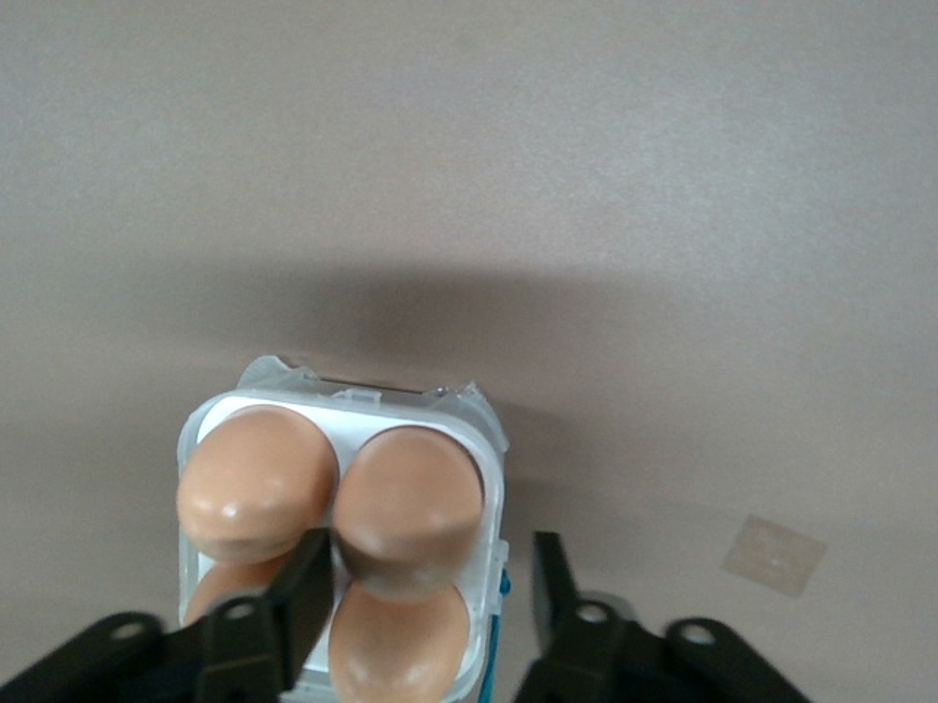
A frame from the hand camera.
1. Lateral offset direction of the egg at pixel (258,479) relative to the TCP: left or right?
Left
